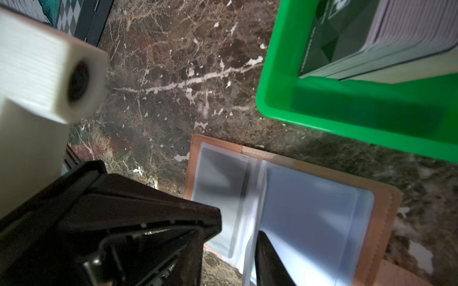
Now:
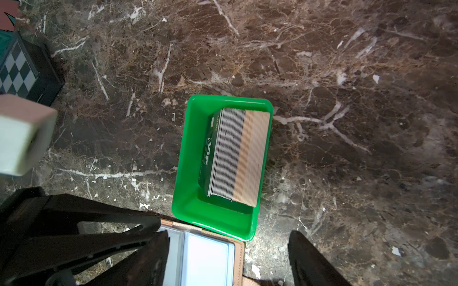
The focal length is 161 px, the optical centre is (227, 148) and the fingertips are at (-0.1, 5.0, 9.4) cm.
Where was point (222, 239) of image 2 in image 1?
[346, 182]
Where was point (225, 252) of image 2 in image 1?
[352, 204]
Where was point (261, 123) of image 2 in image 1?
out of view
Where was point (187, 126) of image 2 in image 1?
out of view
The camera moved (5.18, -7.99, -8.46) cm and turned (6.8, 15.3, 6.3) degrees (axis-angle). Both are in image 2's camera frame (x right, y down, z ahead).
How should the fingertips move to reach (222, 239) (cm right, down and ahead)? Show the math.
Match in image 1: (346, 182)
Lens distortion: small
Corrected for the turn = (346, 182) rotated by (-6.8, -15.3, -6.3) degrees = (295, 187)
Parallax in x = 295 − 222 = 73 px
Pixels from centre = 295 − 227 = 68 px
Depth = (focal length × move right − pixels from centre × move ahead) / parallax = (161 × 5.18 − 68 × (-8.46)) / 73 = (833.98 − (-575.28)) / 73 = 1409.26 / 73 = 19.3 cm
Right of the camera ≈ -0.6 cm
Down from the camera ≈ 10.2 cm
From the fingertips = (right, down, depth) − fingertips = (-0.6, 10.2, 19.3) − (-0.1, 5.0, 9.4) = (-0.5, 5.2, 9.9) cm
Would the fingertips close on that exact spot? no
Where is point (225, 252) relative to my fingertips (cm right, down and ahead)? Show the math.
Match in image 1: (352, 204)
Lens distortion: small
Corrected for the turn = (352, 204) rotated by (-6.8, -15.3, -6.3) degrees = (303, 205)
Parallax in x = 303 − 225 = 78 px
Pixels from centre = 303 − 227 = 76 px
Depth = (focal length × move right − pixels from centre × move ahead) / parallax = (161 × 5.18 − 76 × (-8.46)) / 78 = (833.98 − (-642.96)) / 78 = 1476.94 / 78 = 18.9 cm
Right of the camera ≈ -0.2 cm
Down from the camera ≈ 11.4 cm
From the fingertips = (right, down, depth) − fingertips = (-0.2, 11.4, 18.9) − (-0.1, 5.0, 9.4) = (-0.1, 6.4, 9.5) cm
Would the fingertips close on that exact spot? no
